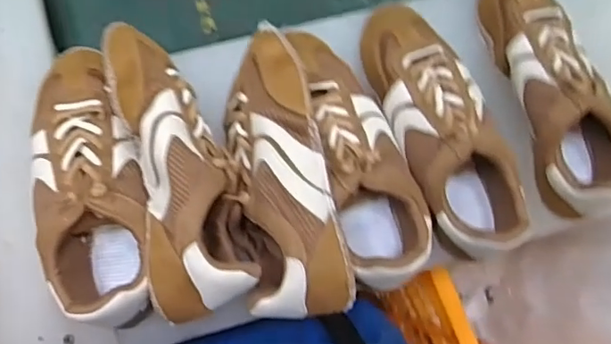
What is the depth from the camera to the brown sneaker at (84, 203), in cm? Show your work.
Edges: (82, 46), (94, 323)
Physical size across the view ≈ 21.9 cm
Size in the image = √((94 - 82)² + (323 - 46)²) = 277 px
Focal length ≈ 540 px
Depth = focal length × physical size / size in the image = 540 × 21.9 / 277 = 42.7 cm
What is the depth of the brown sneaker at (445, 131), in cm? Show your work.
Edges: (387, 5), (502, 252)
Physical size across the view ≈ 22.8 cm
Size in the image = √((502 - 387)² + (252 - 5)²) = 272 px
Depth = focal length × physical size / size in the image = 540 × 22.8 / 272 = 45.3 cm
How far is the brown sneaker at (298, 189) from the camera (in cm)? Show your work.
Edges: (262, 26), (305, 318)
Physical size across the view ≈ 23.3 cm
Size in the image = √((305 - 262)² + (318 - 26)²) = 295 px
Depth = focal length × physical size / size in the image = 540 × 23.3 / 295 = 42.7 cm
